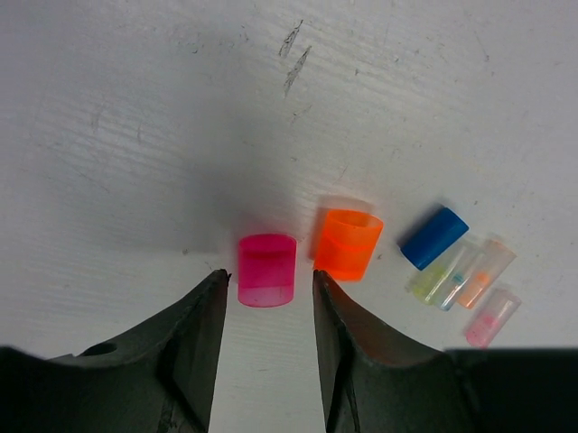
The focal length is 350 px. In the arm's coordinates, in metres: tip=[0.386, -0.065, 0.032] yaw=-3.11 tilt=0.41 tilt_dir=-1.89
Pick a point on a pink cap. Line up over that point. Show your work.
Pink cap: pixel (265, 254)
Where the gripper would land: (272, 264)
Offset right in the picture ≈ -0.003 m
Offset up in the picture ≈ 0.004 m
Picture right, in the arm's axes = (cos(yaw), sin(yaw)) = (cos(-3.11), sin(-3.11)) = (-1.000, -0.032)
Picture up, in the arm's axes = (-sin(yaw), cos(yaw)) = (0.032, -1.000)
Move = offset right × picture right + offset up × picture up = -0.003 × (-1.000, -0.032) + 0.004 × (0.032, -1.000) = (0.003, -0.004) m
Goal = tip + move = (0.386, -0.065) + (0.003, -0.004) = (0.389, -0.069) m
Length of the move = √(0.003² + (-0.004)²) = 0.005 m
Lined up before moving (within 0.02 m)? 0.005 < 0.02, so yes
